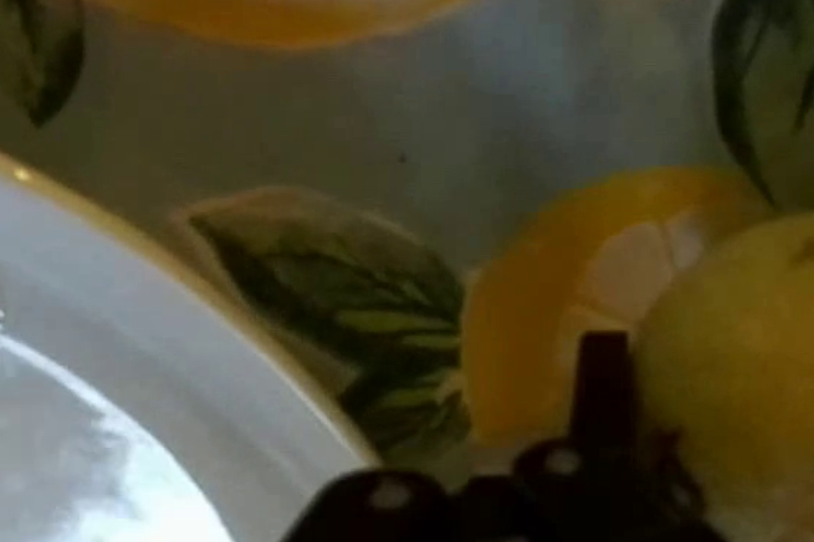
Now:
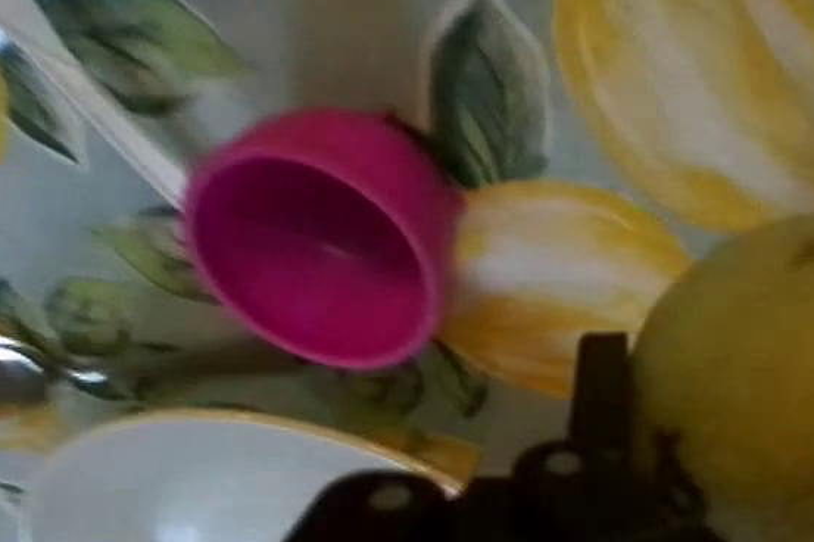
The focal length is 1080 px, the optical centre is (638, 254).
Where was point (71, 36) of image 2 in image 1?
out of view
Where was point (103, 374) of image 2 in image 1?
out of view
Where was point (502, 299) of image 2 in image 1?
out of view
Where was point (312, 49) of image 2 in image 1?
out of view
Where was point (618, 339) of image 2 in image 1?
on the gripper
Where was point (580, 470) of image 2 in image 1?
on the gripper
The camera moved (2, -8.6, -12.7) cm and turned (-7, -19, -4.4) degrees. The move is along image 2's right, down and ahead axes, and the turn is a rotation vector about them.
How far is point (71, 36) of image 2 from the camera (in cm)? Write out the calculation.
In image 1: out of view, so can't triangulate
Depth by eye ≈ 25.2 cm
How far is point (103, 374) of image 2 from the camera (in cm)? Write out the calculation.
In image 1: out of view, so can't triangulate
Depth by eye ≈ 32.8 cm
